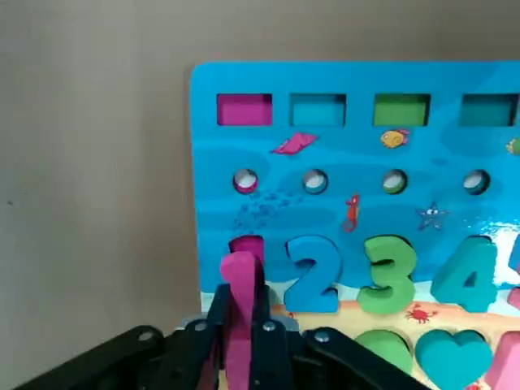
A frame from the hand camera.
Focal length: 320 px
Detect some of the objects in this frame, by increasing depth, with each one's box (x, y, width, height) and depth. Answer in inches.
1. pink puzzle piece: [220, 251, 43, 139]; 6.1 in
2. blue puzzle board: [190, 61, 330, 232]; 6.2 in
3. teal number four piece: [431, 236, 67, 77]; 6.4 in
4. teal heart piece: [416, 330, 77, 60]; 6.8 in
5. green circle piece: [355, 330, 58, 44]; 6.8 in

